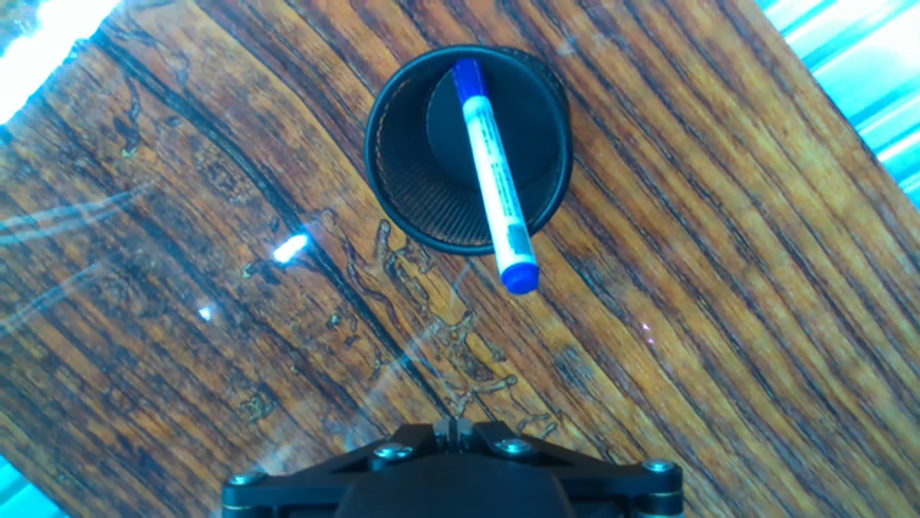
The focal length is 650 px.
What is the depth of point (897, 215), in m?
0.34
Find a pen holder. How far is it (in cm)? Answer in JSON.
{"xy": [423, 180], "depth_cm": 34.0}
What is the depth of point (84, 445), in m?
0.49
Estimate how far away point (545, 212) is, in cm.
27.7
